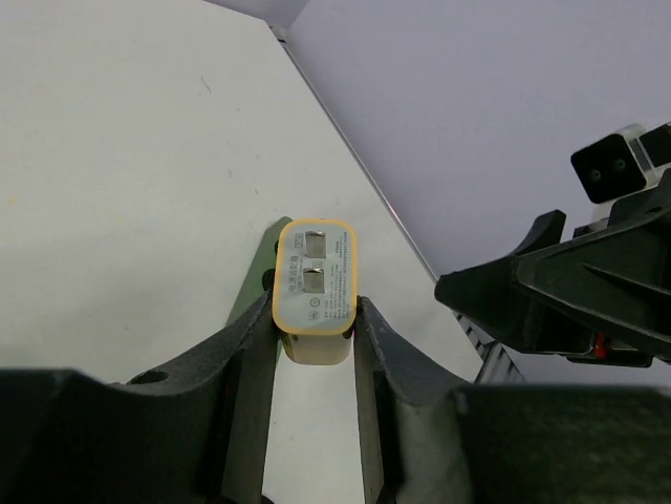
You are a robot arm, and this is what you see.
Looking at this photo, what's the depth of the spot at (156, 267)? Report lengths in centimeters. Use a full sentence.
In this image, the depth of the spot at (156, 267) is roughly 34.2 cm.

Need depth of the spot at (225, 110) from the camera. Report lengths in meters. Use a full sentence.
The spot at (225, 110) lies at roughly 0.512 m from the camera.

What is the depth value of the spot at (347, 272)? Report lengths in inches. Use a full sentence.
Seen from the camera, the spot at (347, 272) lies at a depth of 5.3 in.

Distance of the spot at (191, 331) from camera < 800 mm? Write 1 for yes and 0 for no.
1

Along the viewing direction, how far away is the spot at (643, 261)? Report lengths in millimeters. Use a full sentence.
The range from the camera to the spot at (643, 261) is 188 mm.

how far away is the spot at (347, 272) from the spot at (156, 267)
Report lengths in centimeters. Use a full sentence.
The 3D distance between the spot at (156, 267) and the spot at (347, 272) comes to 25.7 cm.

